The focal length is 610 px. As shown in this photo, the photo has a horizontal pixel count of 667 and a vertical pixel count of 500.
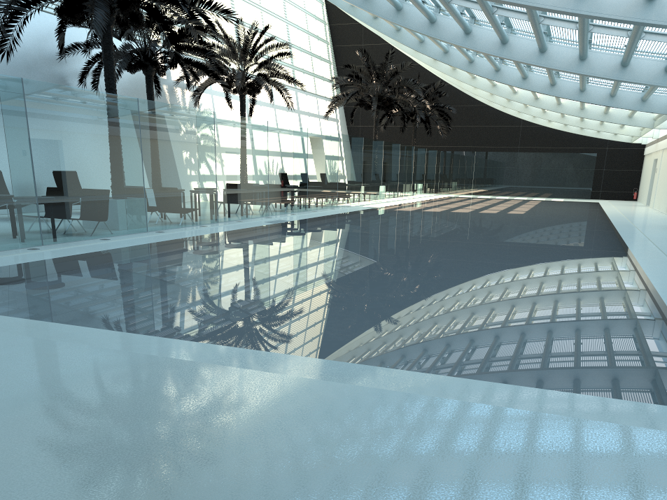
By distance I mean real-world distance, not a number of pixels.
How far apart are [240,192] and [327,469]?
14.7 m

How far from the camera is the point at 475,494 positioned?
259cm

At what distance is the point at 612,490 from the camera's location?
2.64 meters

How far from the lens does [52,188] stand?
1101cm

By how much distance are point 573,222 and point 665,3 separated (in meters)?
11.2

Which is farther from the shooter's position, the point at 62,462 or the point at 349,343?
the point at 349,343

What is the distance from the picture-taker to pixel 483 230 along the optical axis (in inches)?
642

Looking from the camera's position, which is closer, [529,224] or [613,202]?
[529,224]

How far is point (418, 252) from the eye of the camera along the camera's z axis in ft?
37.8

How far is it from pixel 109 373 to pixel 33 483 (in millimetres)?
1569

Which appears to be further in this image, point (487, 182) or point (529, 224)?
point (487, 182)

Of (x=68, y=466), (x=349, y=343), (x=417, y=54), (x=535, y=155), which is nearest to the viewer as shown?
(x=68, y=466)

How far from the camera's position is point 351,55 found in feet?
142

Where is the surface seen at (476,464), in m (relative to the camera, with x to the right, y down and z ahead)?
(0.71, 1.05, 2.88)

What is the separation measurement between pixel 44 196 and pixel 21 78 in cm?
183

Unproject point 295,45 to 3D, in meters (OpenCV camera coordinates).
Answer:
(-2.15, -11.50, 37.86)

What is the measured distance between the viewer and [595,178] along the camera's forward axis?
126ft

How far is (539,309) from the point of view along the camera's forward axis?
675 centimetres

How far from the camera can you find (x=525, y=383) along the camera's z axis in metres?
4.25

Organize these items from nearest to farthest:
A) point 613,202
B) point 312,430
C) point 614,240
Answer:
point 312,430
point 614,240
point 613,202

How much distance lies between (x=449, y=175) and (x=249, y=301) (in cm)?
3500

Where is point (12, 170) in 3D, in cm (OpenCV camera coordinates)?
(-513, -124, 1025)

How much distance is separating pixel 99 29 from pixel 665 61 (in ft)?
40.1
